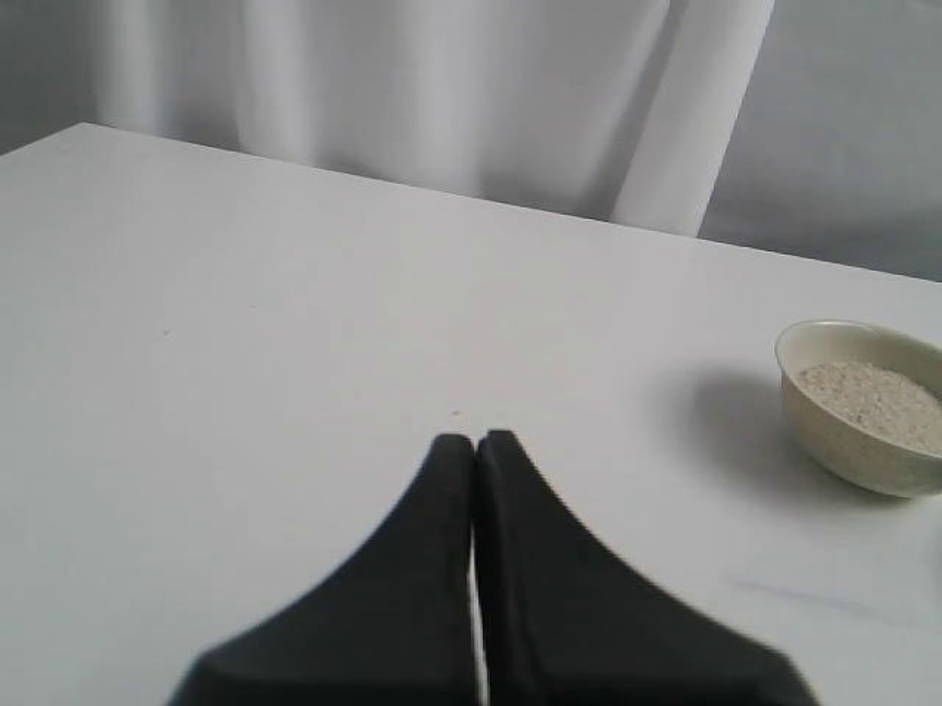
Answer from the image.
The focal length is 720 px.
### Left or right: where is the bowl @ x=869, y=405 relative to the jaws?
Right

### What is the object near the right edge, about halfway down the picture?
It is a cream-coloured bowl with something beige and grainy in it.

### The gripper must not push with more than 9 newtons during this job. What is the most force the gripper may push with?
It may push with at most 9 newtons.

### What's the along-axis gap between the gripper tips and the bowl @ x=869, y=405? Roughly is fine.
0.27 metres

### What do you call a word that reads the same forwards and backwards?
A palindrome

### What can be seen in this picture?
White table, cream bowl with grainy contents, grey backdrop, black gripper fingers

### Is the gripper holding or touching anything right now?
No, there is nothing between its fingers.

